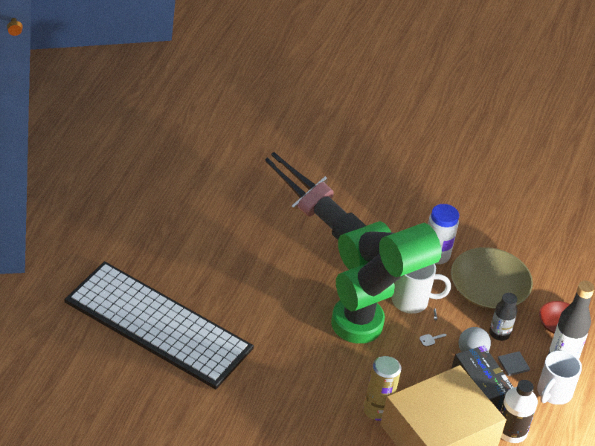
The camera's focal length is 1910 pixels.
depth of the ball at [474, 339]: 3.71 m
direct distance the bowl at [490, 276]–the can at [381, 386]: 0.48 m
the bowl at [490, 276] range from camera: 3.91 m
